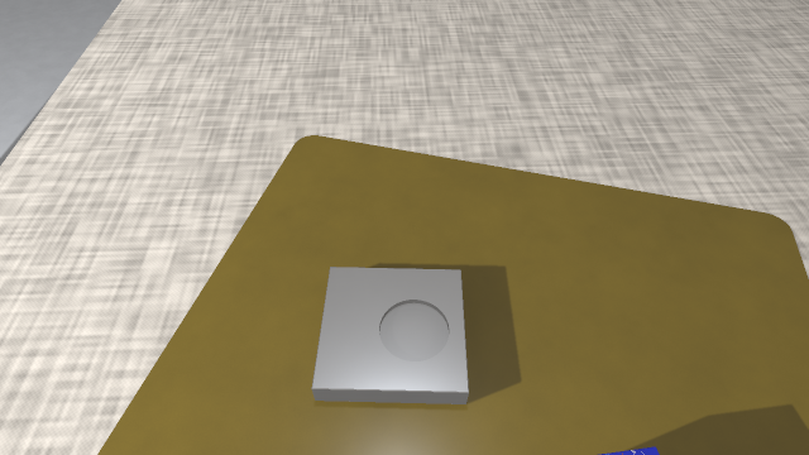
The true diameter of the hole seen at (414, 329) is 0.04 metres.
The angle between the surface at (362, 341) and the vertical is 90°.
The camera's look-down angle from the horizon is 49°.
